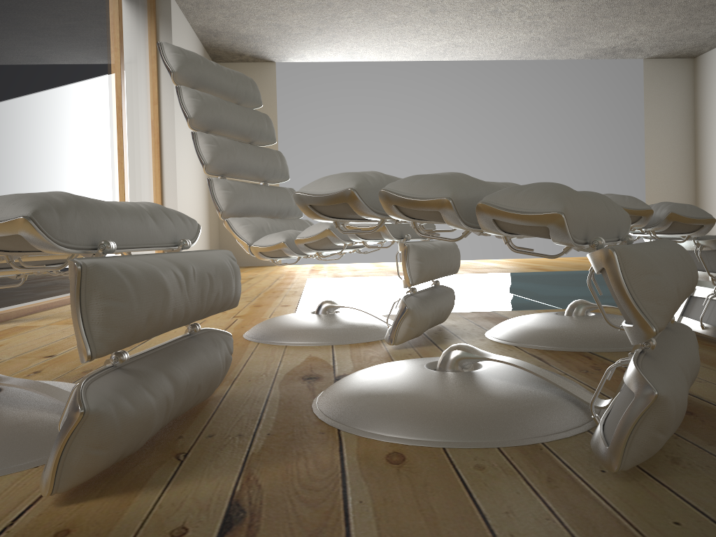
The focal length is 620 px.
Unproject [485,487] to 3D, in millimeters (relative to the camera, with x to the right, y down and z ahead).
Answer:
(161, 300, 781)

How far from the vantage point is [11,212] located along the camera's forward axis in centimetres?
76

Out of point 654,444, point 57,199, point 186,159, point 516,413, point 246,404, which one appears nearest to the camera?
point 654,444

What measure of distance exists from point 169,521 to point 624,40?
750cm

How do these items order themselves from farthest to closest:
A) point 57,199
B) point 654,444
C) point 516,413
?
point 516,413, point 57,199, point 654,444

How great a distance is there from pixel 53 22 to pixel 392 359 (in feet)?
9.22

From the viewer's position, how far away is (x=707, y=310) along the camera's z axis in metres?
1.75

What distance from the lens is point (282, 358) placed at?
5.45ft

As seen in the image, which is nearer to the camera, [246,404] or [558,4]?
[246,404]

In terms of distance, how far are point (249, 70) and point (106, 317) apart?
7.12 meters

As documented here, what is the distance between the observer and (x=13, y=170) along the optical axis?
9.22 feet

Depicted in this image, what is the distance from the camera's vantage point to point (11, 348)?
76.1 inches

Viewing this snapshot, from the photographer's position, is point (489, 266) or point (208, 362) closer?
point (208, 362)

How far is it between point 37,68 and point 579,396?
3045 mm

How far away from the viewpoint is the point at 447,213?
907 millimetres

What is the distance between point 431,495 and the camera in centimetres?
76

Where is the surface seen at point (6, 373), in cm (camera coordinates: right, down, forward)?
(-88, 31, 155)

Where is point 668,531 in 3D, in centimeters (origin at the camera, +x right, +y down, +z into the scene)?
(33, 30, 66)

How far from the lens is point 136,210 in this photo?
3.44 feet

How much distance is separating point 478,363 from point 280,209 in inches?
47.6

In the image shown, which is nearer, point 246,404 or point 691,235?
point 246,404

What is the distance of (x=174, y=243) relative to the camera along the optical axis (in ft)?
3.79

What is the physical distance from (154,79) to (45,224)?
490 cm
